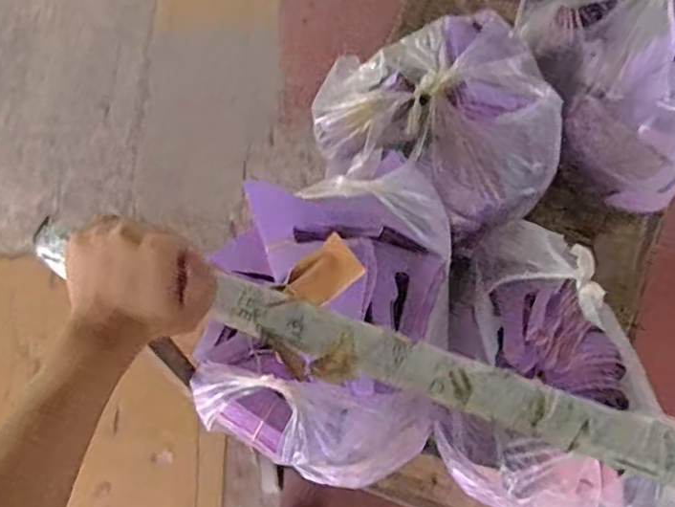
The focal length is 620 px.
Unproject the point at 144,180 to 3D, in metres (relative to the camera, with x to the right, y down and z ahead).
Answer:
(-0.557, -0.203, 1.833)

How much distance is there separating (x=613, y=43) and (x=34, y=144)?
154.6 cm

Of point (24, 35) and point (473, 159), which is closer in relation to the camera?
point (473, 159)

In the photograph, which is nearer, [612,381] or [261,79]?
[612,381]

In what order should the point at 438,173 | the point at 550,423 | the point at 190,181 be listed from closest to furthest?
the point at 550,423
the point at 438,173
the point at 190,181

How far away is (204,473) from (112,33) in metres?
1.370

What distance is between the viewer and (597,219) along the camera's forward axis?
4.332 ft

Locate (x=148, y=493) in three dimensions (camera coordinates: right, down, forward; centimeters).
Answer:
(-44.7, 57.0, 141.7)

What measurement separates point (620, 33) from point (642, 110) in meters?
0.143

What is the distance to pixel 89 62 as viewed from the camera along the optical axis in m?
1.955

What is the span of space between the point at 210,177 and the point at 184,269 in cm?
142.9

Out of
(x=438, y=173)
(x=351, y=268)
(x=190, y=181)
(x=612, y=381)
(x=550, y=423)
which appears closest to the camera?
(x=550, y=423)

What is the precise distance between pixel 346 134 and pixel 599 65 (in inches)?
18.51

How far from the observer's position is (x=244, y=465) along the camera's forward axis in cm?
145.7

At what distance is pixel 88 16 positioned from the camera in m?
2.041

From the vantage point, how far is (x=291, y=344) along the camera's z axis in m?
0.462

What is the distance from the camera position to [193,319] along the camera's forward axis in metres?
0.473

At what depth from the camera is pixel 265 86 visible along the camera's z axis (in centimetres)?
187.1

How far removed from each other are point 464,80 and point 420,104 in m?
0.084

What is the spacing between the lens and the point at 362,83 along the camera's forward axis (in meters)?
1.235

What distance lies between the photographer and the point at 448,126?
1085 millimetres

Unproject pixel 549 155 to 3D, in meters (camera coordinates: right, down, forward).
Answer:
(0.375, -0.168, 1.140)

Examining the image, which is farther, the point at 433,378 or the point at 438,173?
the point at 438,173
